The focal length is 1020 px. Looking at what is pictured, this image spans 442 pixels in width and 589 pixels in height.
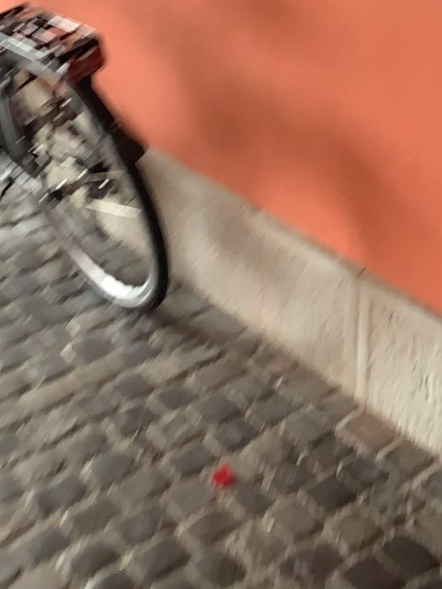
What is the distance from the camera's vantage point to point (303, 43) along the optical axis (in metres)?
1.96

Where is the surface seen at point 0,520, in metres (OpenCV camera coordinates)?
(-0.42, 0.43, 2.03)

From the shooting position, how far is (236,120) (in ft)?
7.33

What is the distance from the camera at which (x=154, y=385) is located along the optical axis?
2.37m

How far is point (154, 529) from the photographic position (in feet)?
6.52

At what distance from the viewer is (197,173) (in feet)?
7.96

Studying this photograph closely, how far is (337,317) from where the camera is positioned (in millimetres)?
2176

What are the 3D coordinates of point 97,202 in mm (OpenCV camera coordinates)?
(-287, -214, 2369)

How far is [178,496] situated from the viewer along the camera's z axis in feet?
6.76

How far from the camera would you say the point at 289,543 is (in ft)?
6.36

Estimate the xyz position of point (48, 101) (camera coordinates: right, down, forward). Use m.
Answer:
(-0.41, -0.46, 2.44)

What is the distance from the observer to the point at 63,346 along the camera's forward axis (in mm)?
2502

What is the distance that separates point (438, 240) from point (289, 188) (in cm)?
41
